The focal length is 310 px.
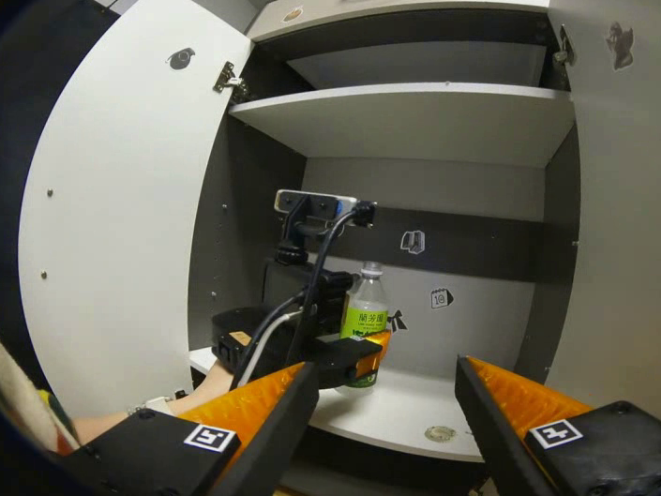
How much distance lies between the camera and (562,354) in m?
0.174

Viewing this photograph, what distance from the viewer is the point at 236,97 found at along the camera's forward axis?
1.331 feet

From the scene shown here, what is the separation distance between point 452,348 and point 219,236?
1.433 ft

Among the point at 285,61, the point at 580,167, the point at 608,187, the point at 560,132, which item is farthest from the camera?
the point at 285,61

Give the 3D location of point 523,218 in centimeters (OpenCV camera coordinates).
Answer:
(30.8, -5.0, 40.4)

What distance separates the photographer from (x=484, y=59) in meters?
0.345

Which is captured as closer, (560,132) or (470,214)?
(560,132)

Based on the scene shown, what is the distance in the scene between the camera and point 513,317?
410 millimetres

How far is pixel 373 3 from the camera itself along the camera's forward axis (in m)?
0.282

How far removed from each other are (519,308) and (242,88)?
23.64 inches

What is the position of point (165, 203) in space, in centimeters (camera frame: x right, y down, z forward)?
(-22.2, -6.1, 35.2)

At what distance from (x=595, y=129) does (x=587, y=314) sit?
162 mm

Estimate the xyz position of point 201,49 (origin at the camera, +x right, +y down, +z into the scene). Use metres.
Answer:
(-0.205, -0.313, 0.311)

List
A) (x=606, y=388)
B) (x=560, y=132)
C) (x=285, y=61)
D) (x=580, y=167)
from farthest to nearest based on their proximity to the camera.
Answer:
(x=285, y=61)
(x=560, y=132)
(x=580, y=167)
(x=606, y=388)

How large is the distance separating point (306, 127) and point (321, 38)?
0.176 metres

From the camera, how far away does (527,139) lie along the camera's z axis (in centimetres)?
31.2

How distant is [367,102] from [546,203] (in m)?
0.326

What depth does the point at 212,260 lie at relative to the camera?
445 mm

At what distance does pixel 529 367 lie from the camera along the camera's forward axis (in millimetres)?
315

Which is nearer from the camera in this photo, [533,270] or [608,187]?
[608,187]

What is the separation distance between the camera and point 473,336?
441mm

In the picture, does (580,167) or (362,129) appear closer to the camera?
(580,167)

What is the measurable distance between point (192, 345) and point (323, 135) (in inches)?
17.50
